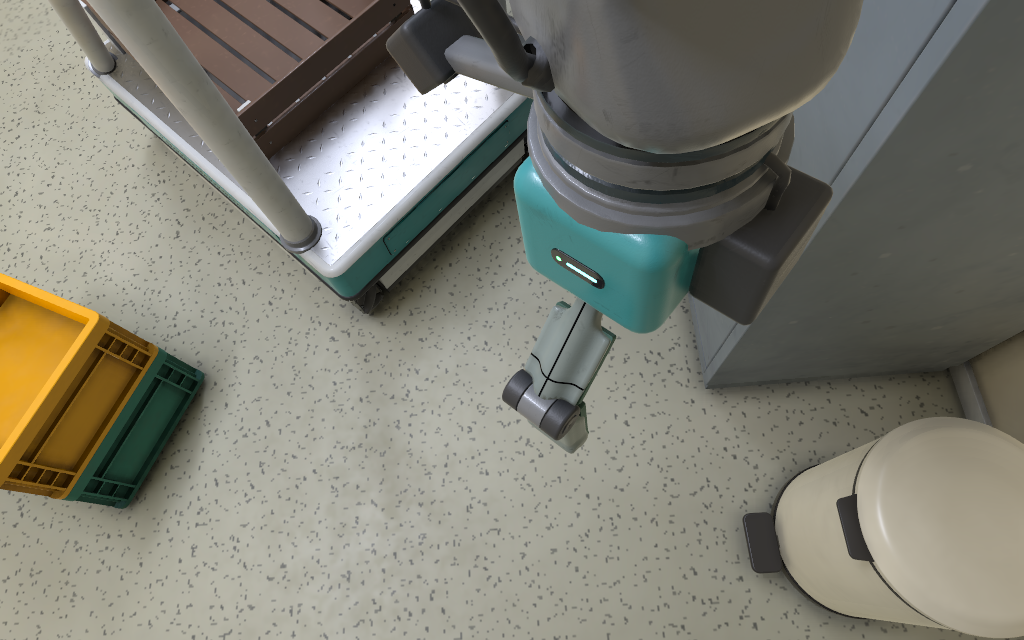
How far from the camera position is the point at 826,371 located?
3.625 ft

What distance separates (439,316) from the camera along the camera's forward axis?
1285 mm

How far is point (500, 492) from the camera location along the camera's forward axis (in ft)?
3.74

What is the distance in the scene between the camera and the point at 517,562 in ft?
3.58

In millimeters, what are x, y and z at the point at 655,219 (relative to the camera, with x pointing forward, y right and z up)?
(151, 35, 24)

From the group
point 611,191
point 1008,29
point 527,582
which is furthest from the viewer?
point 527,582

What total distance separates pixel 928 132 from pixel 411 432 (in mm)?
949

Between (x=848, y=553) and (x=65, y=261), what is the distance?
161.6 cm

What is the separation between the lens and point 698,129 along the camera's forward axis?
120 mm

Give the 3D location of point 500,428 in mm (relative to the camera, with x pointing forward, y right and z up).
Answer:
(1186, -22, -207)

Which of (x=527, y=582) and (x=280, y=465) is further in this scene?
(x=280, y=465)

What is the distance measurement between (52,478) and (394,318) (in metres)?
0.63

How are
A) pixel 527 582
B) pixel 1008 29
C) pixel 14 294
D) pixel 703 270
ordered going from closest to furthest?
pixel 703 270 < pixel 1008 29 < pixel 527 582 < pixel 14 294

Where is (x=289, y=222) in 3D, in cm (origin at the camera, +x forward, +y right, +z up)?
(102.3, -36.6, 16.0)

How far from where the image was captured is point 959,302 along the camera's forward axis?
837mm

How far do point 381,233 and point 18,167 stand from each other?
42.99 inches

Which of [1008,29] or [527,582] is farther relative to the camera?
[527,582]

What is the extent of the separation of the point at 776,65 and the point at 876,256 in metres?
0.68

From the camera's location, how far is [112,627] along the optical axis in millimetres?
1105

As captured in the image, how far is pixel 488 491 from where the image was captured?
3.750ft

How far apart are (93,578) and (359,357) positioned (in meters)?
0.62

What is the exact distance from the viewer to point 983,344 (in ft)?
3.32
